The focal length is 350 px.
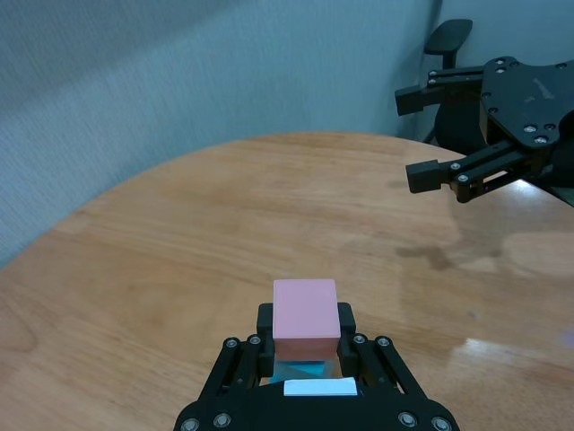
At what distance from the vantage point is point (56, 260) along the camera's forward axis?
0.35 m

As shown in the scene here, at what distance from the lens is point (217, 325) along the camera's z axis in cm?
27.6

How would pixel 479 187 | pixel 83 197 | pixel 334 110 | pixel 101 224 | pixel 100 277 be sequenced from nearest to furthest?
1. pixel 479 187
2. pixel 100 277
3. pixel 101 224
4. pixel 83 197
5. pixel 334 110

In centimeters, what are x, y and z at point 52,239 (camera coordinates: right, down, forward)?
(-24.9, 2.2, 37.8)

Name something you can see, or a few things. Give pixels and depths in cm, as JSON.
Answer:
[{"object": "dark office chair", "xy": [448, 37], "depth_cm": 96.1}]

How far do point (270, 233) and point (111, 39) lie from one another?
10.74 inches

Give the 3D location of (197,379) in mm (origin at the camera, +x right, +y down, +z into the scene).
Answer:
(-61, 114, 249)

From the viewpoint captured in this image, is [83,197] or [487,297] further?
[83,197]

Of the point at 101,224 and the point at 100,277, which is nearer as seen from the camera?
the point at 100,277

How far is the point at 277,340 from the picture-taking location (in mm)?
156

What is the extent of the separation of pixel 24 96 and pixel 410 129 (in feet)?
4.17

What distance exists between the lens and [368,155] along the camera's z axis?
394 millimetres

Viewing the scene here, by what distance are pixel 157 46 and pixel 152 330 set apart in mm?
331

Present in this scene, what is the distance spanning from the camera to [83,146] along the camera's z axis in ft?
1.28

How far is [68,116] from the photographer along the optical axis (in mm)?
368

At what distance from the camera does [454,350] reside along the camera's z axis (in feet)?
0.77

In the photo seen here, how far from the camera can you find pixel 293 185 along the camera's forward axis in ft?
1.24

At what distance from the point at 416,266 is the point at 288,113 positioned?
0.47 m
